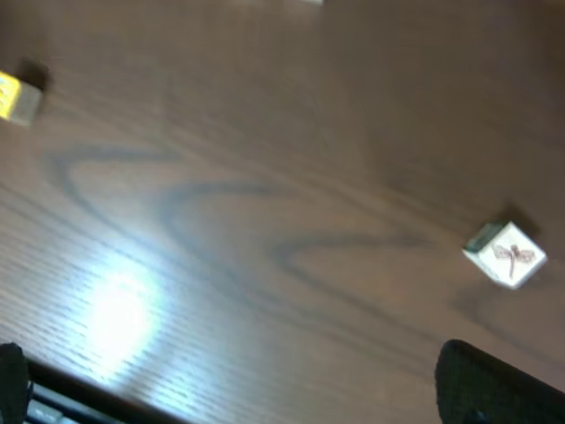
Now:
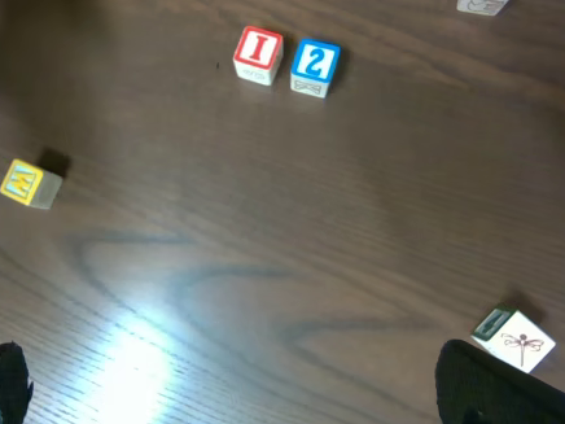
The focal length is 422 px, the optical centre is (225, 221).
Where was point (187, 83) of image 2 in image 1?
out of view
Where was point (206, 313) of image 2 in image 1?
[194, 230]
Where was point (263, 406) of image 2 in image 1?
[251, 322]
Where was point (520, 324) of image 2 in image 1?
[511, 236]
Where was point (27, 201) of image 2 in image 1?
[4, 113]
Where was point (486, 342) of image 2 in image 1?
[476, 255]
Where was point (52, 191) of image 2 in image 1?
[31, 104]
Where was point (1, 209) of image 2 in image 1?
out of view
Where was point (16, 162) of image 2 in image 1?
out of view
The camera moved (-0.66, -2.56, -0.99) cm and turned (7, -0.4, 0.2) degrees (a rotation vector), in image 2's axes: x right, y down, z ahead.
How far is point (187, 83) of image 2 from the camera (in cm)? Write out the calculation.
Same point in image 1: out of view, so can't triangulate
Estimated depth ≈ 35.3 cm
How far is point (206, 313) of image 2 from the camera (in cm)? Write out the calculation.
Same point in image 1: (194, 230)
Lens distortion: small
With the camera's turn undone = (194, 230) rotated by (-7, 0.4, -0.2) degrees = (197, 282)
Parallax in y = 282 - 313 = -31 px
Pixels from centre = 282 - 221 = 61 px
Depth = (focal length × move down - pixels from centre × move ahead) / parallax = (422 × (-2.56) - 61 × (-0.99)) / (-31) = (-1080.32 - (-60.39)) / (-31) = -1019.93 / (-31) = 32.9 cm
